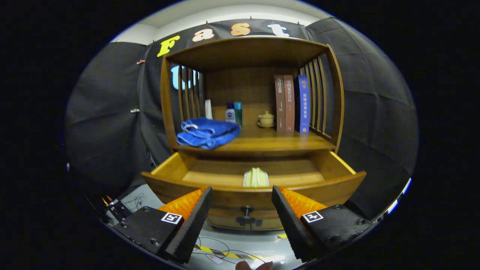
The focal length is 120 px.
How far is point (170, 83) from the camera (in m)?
0.89
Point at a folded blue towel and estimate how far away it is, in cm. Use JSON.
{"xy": [208, 131], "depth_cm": 38.1}
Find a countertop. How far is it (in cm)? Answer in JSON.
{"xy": [278, 144], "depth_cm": 36.2}
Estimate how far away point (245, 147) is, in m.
0.36
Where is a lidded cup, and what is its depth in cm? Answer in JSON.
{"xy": [266, 118], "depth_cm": 54.4}
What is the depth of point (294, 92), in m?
0.44
